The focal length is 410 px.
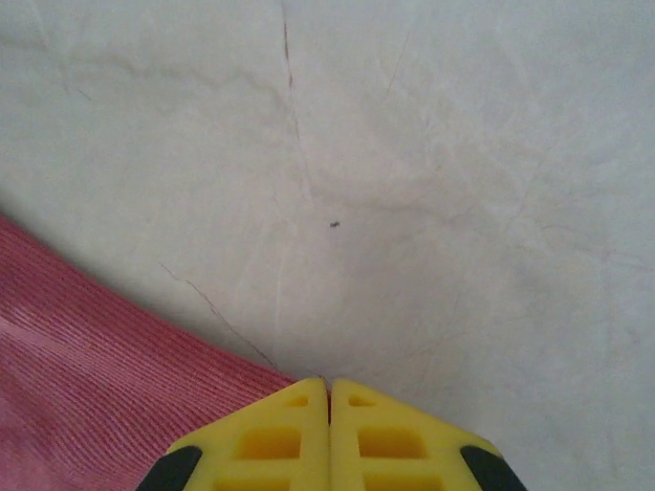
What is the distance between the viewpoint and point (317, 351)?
0.377 ft

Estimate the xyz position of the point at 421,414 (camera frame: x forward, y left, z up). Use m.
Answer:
(0.073, -0.017, -0.030)

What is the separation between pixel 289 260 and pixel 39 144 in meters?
0.085

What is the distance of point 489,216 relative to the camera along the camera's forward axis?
0.360ft

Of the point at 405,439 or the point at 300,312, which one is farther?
the point at 300,312

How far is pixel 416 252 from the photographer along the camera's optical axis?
0.112m

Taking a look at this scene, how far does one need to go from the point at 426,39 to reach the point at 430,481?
10.5cm

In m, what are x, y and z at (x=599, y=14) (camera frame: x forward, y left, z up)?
(0.106, -0.070, 0.060)

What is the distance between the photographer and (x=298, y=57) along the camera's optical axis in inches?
4.53

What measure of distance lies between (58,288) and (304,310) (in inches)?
2.85

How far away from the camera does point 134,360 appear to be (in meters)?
0.114

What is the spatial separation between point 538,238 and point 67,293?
132mm

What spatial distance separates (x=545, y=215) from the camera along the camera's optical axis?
0.108 m

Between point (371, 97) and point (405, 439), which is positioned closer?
point (405, 439)

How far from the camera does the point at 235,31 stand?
11.7cm

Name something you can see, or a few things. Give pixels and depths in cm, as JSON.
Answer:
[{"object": "red cloth", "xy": [87, 363], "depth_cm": 11.8}]

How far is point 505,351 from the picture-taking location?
0.359 ft
